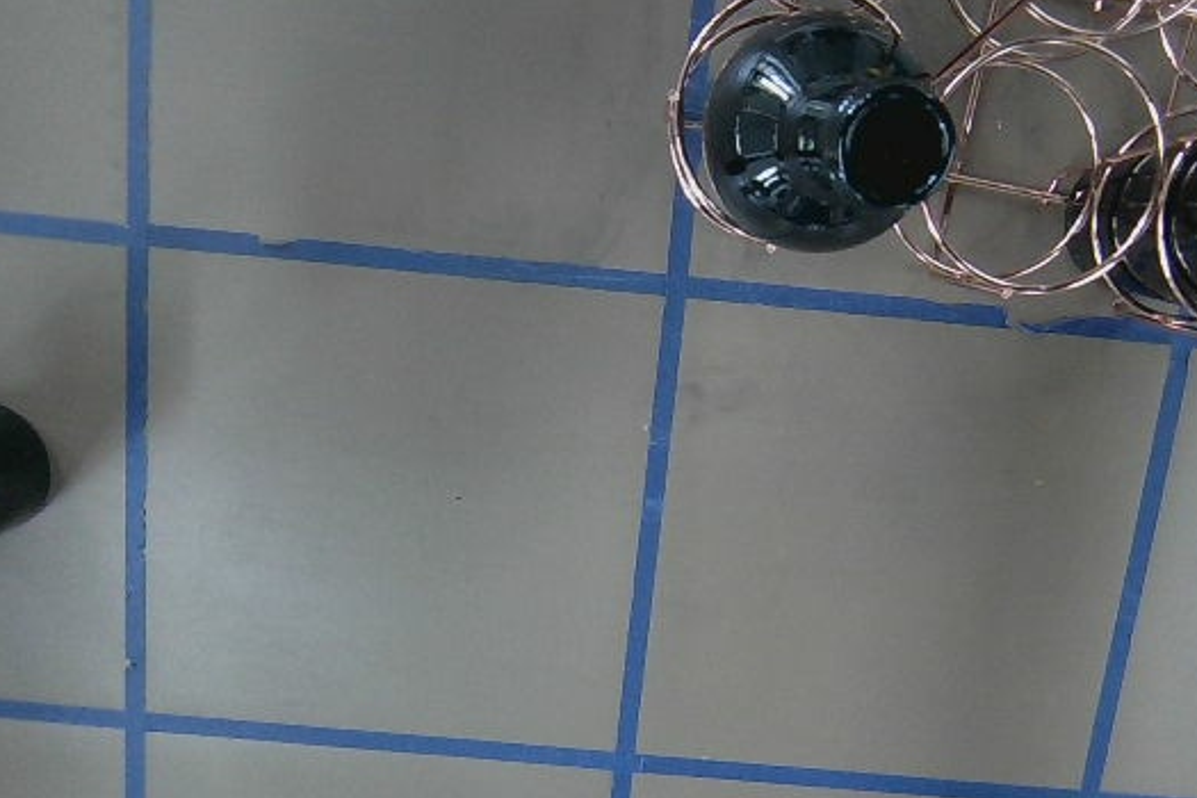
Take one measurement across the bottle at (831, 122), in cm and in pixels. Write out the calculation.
Actual span ≈ 6.9 cm
Opposite edges: (722, 204), (910, 63)
Apparent span = √((910 − 722)² + (204 − 63)²) = 235 px
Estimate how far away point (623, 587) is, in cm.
51.6
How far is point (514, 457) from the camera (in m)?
0.50
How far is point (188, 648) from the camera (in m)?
0.52
